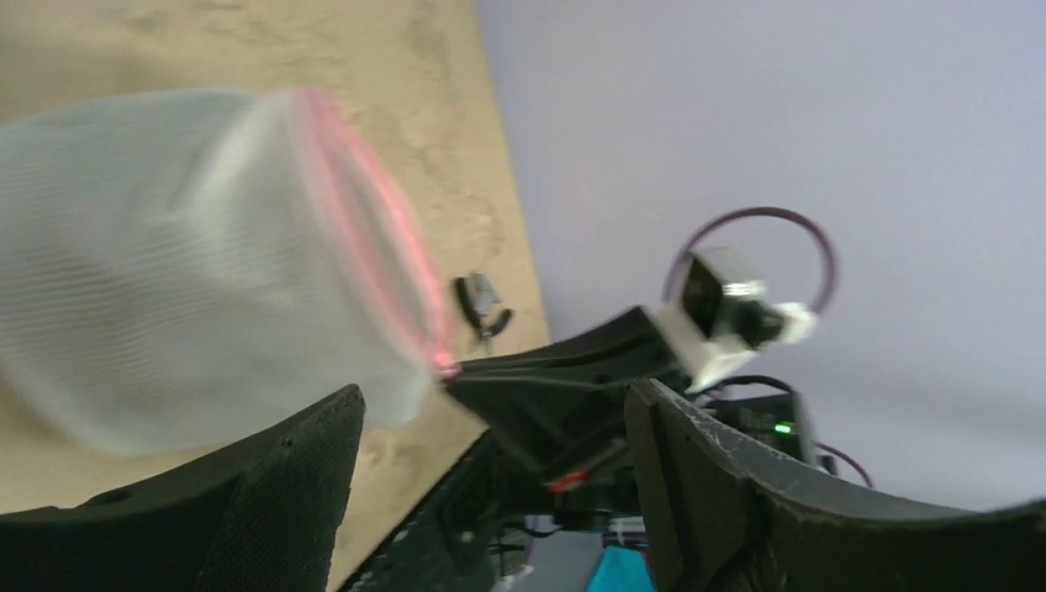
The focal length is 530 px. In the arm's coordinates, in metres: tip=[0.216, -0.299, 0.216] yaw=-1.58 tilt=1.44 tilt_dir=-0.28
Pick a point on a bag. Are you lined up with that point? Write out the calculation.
Bag: pixel (160, 271)
Where the gripper would land if it went straight down: (165, 434)
Gap right in the picture ~ -0.046 m
Gap up in the picture ~ 0.038 m
Picture right, in the arm's axes = (cos(yaw), sin(yaw)) = (cos(-1.58), sin(-1.58)) = (-0.009, -1.000)
Picture up, in the arm's axes = (-sin(yaw), cos(yaw)) = (1.000, -0.009)
Move = gap right * picture right + gap up * picture up = -0.046 * (-0.009, -1.000) + 0.038 * (1.000, -0.009) = (0.038, 0.046) m
Target = tip + move = (0.216, -0.299) + (0.038, 0.046) = (0.254, -0.253) m
Distance to move = sqrt(0.038**2 + 0.046**2) = 0.060 m
Lined up (within 0.02 m)? 0.060 >= 0.02, so no
